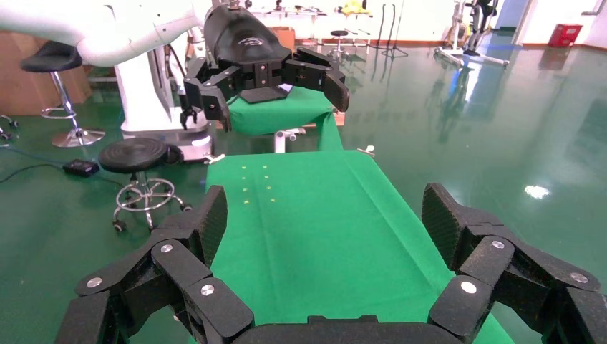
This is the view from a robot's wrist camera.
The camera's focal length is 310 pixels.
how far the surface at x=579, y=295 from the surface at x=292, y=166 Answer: 94.1 centimeters.
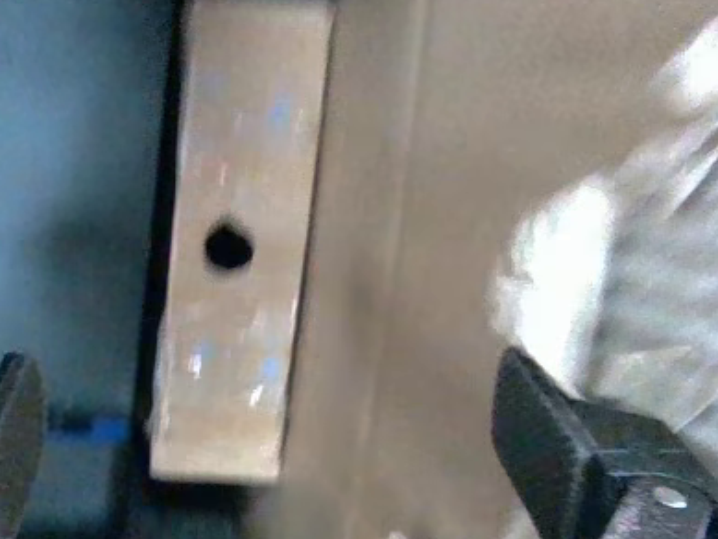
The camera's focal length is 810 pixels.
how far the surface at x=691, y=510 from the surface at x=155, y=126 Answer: 23.2 centimeters.
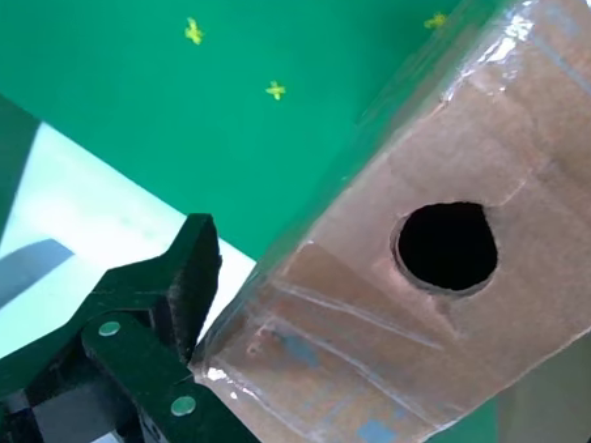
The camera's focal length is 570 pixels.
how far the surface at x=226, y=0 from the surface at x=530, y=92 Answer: 27.4 centimeters.
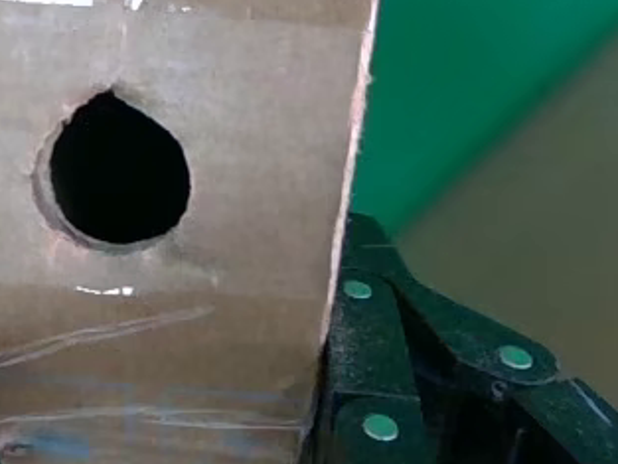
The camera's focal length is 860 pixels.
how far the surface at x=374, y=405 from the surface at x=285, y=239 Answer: 2.2 centimeters.
